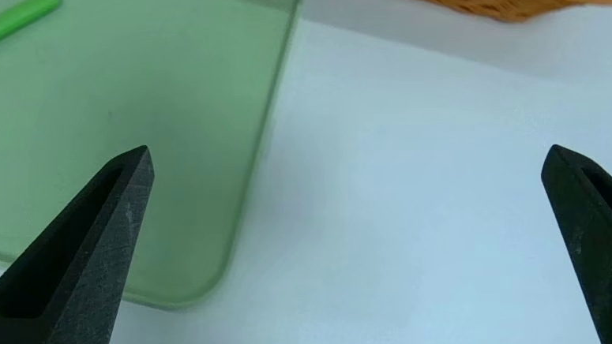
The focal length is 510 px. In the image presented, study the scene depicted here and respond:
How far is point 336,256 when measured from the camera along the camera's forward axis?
1.110 ft

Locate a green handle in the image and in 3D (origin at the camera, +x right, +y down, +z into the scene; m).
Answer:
[9,24], at (-0.204, -0.102, 0.351)

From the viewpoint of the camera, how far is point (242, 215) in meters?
0.336

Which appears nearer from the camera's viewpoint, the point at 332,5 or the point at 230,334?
the point at 230,334

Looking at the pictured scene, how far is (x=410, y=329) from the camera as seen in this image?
32.9 centimetres

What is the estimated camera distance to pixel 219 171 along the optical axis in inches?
13.65

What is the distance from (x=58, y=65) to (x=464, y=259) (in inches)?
12.23

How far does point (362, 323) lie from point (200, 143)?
161mm

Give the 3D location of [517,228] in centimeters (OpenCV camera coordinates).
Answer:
(14.6, 3.9, 35.4)

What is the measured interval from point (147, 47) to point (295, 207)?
0.157m

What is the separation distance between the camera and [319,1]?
0.392 meters

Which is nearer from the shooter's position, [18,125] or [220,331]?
[220,331]

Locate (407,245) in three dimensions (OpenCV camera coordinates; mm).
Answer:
(68, 50, 344)

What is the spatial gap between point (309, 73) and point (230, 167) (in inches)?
3.57

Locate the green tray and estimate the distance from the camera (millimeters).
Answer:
(148, 133), 350 millimeters

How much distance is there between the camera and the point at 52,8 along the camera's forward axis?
0.363 metres

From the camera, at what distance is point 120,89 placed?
0.357 m

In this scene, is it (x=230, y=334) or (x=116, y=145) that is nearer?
(x=230, y=334)

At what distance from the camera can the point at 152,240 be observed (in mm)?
330
